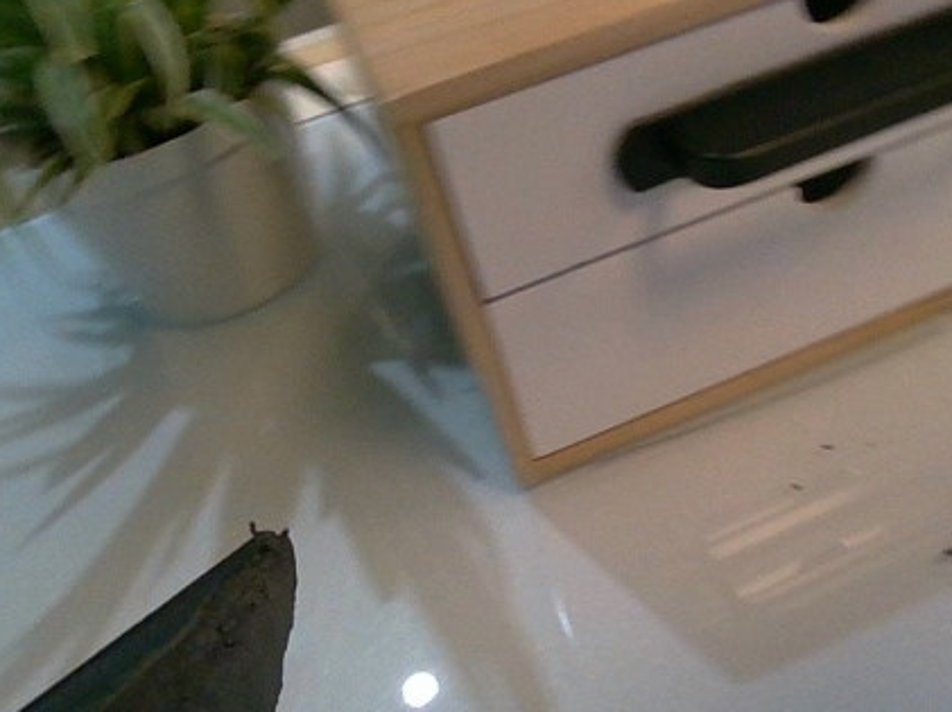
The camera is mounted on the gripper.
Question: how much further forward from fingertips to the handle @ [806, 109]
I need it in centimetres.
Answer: 25.2cm

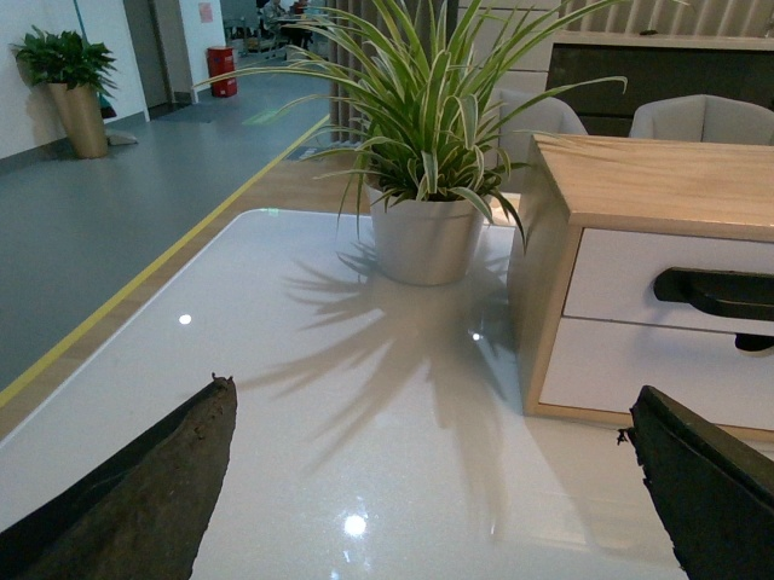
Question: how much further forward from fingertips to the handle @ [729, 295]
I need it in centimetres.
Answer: 22.0cm

